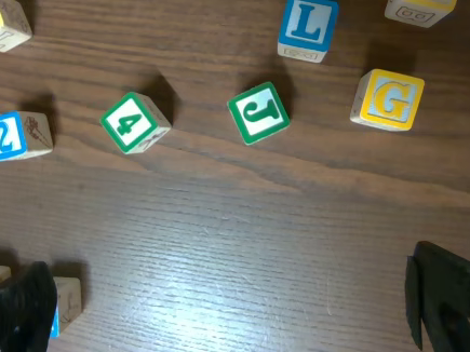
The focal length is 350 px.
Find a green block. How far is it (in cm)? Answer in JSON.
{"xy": [257, 109], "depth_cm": 21.6}
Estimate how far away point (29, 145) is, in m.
0.24
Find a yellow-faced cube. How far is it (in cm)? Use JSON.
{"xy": [389, 92], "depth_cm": 20.4}
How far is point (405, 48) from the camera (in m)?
0.23
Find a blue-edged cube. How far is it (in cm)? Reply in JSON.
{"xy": [307, 29], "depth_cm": 21.1}
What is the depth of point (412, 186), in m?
0.23
